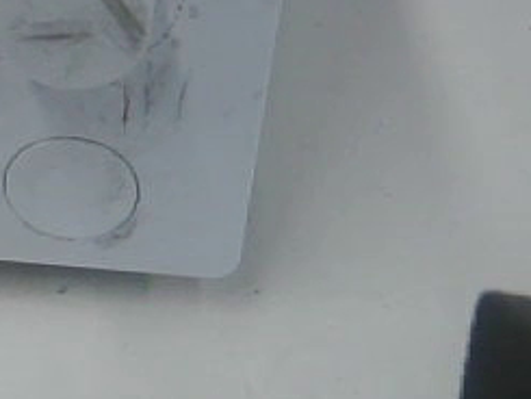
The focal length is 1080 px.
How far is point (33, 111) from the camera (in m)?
0.269
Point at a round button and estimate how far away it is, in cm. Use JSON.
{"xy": [70, 187], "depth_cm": 28.3}
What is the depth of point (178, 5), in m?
0.248
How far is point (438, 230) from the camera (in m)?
0.349
